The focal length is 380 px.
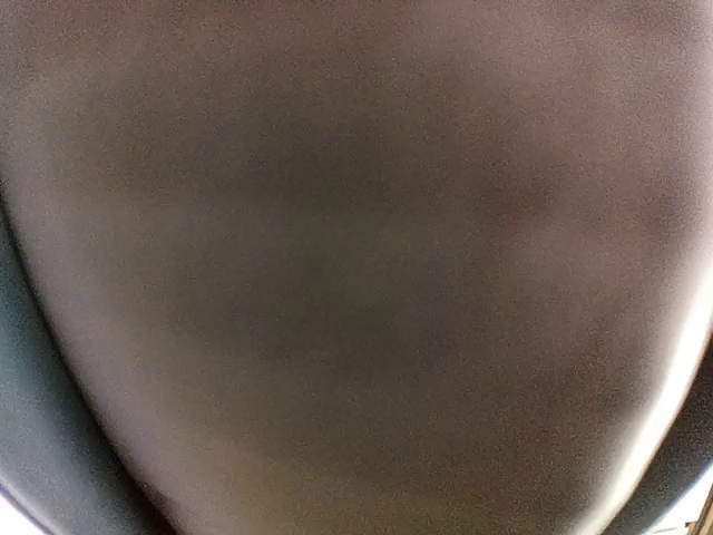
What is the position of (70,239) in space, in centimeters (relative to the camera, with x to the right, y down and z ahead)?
(-4.4, -0.3, 5.0)

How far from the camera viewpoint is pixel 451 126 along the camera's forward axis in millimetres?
46

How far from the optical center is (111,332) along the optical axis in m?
0.051

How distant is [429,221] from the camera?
0.048 metres

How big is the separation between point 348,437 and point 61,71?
77mm

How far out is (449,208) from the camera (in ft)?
0.156

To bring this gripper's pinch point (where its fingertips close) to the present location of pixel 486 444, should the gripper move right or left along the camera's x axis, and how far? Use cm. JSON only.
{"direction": "right", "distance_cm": 2.1}

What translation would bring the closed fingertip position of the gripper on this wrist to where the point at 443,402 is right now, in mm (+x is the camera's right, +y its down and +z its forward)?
(14, -31, -43)

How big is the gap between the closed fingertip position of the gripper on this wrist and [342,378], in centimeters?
5.5

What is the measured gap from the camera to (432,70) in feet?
0.147

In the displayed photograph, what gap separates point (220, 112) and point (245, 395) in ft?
0.133

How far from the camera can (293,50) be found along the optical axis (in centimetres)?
4.6

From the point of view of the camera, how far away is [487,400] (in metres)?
0.050

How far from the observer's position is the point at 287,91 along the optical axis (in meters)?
0.047

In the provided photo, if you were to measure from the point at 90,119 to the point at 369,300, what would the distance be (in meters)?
0.052

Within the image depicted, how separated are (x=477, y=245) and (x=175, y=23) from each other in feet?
0.181

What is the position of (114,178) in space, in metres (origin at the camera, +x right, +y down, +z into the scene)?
(-0.035, -0.012, 0.049)

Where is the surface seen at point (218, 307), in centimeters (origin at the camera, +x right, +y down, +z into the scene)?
(-1.8, 0.7, 5.1)

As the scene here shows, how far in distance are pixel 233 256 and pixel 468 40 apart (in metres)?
0.043

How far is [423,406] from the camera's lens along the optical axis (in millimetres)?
51
